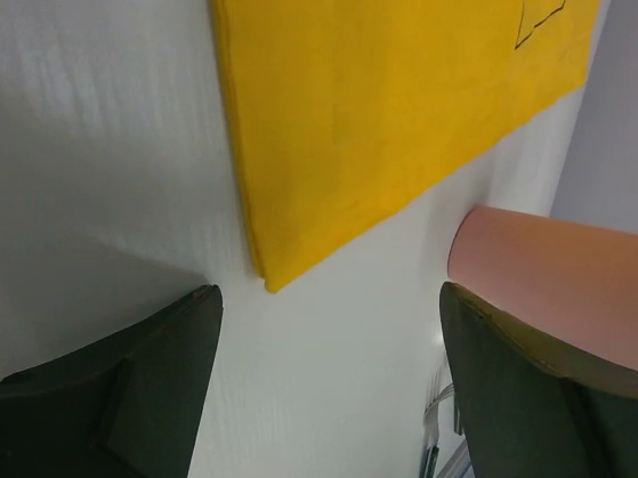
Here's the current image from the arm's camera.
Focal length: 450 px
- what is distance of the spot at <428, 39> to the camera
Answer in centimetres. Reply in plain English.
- The spot at <428, 39> lies at roughly 18.7 centimetres from the camera.
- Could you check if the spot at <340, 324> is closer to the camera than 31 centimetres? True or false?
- true
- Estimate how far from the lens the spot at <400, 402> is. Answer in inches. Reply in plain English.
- From the viewpoint of this photo, the spot at <400, 402> is 13.1 inches away.
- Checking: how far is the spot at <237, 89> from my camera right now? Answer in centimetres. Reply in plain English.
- The estimated depth of the spot at <237, 89> from the camera is 12.4 centimetres.
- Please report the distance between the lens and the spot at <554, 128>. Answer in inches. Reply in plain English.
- Measured from the camera, the spot at <554, 128> is 16.1 inches away.
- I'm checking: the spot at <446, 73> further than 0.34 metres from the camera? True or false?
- false
